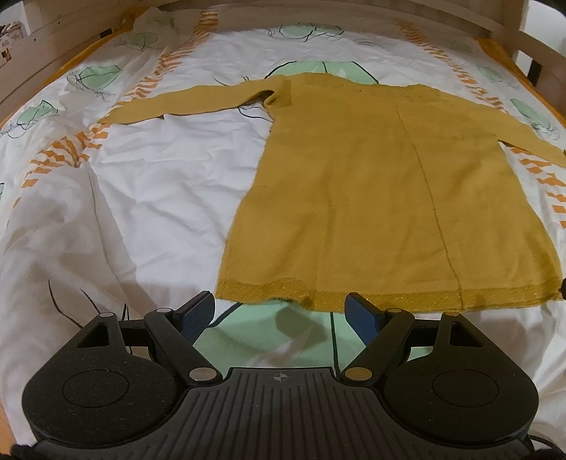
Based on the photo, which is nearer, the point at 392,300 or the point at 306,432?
the point at 306,432

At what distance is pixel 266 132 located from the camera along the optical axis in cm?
32.8

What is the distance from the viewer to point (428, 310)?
6.84 inches

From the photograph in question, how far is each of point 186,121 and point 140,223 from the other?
195mm

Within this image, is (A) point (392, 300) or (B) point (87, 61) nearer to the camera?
(A) point (392, 300)

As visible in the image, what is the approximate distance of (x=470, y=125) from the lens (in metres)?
0.333

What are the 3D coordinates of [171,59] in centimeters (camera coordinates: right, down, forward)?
(-30.7, -50.4, 57.4)

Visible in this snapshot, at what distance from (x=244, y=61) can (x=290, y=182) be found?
0.447m

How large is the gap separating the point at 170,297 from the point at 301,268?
0.110 m

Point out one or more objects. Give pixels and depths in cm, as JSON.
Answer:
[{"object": "mustard-yellow knitted sweater", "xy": [382, 184], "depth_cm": 25.8}, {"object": "white duvet", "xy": [134, 197], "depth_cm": 27.2}]

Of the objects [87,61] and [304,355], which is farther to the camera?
[87,61]

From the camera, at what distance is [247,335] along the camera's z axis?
18.1 cm

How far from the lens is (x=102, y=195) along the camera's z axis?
27.1 centimetres

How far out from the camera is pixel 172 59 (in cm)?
56.9

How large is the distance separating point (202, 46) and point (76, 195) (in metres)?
0.657

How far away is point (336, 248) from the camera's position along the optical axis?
215 mm

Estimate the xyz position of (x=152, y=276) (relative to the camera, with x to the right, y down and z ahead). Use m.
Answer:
(-0.112, 0.035, 0.211)

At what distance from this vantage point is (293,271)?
0.666ft
